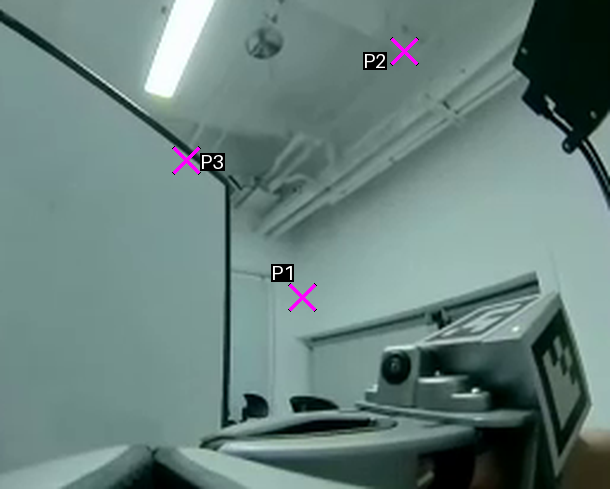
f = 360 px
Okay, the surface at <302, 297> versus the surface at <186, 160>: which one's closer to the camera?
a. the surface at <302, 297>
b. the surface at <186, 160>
b. the surface at <186, 160>
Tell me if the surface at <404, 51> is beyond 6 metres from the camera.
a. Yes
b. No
b. No
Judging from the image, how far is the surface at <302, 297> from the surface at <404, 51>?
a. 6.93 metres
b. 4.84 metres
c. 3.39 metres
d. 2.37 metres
d. 2.37 metres
